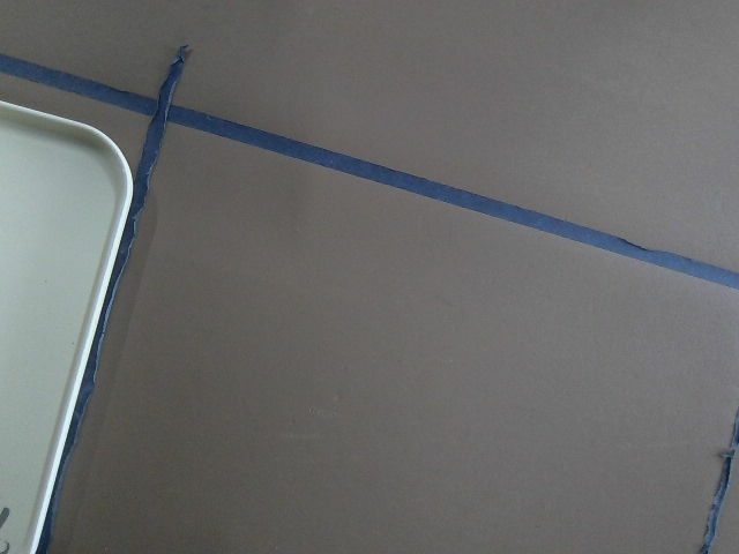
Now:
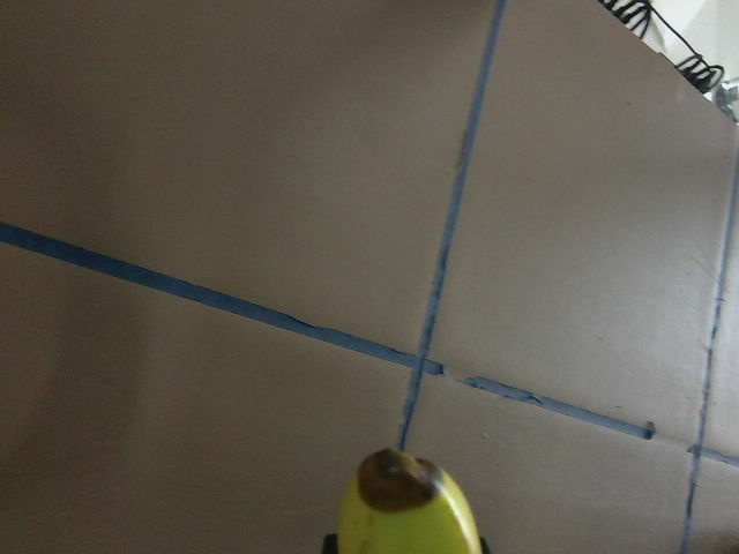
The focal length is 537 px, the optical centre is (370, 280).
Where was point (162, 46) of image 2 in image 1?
out of view
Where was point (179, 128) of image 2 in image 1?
[505, 51]
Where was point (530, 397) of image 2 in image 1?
out of view
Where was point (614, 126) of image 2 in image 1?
out of view
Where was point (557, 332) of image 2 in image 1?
out of view
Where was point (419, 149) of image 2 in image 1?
out of view
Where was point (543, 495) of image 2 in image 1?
out of view
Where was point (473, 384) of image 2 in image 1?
out of view
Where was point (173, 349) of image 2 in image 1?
[509, 274]
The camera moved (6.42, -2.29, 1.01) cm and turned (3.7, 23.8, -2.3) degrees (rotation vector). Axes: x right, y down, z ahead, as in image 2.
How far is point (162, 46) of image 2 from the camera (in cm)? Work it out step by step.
Match in image 1: out of view, so can't triangulate
Depth by eye ~ 32.8 cm
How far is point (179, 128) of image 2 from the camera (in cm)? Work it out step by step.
Match in image 1: (505, 51)
Lens distortion: small
With the camera's turn undone = (505, 51) rotated by (-3.7, -23.8, 2.3) degrees = (286, 96)
Disparity in x = 286 - 179 = 107 px
Pixels from centre = 286 - 370 = -84 px
Depth = (focal length * move right - pixels from centre * move ahead) / disparity = (537 * 6.42 - (-84) * 1.01) / 107 = (3447.54 - (-84.84)) / 107 = 3532.38 / 107 = 33.0 cm
